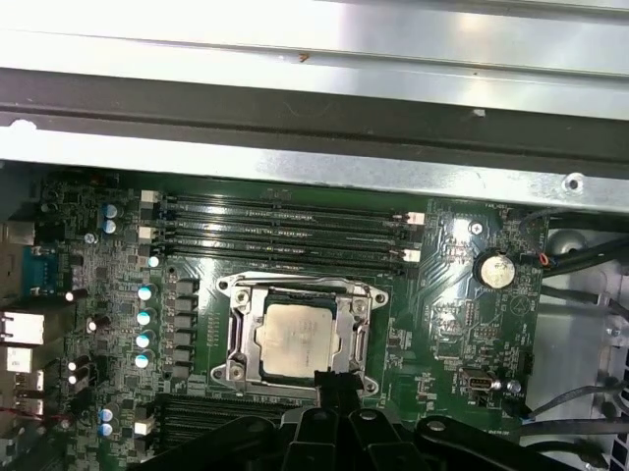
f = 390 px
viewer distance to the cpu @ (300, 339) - 9 inches
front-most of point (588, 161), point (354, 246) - point (588, 161)
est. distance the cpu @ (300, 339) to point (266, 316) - 1 inch
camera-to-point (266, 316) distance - 9 inches
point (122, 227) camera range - 9 inches
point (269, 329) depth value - 9 inches
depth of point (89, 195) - 9 inches
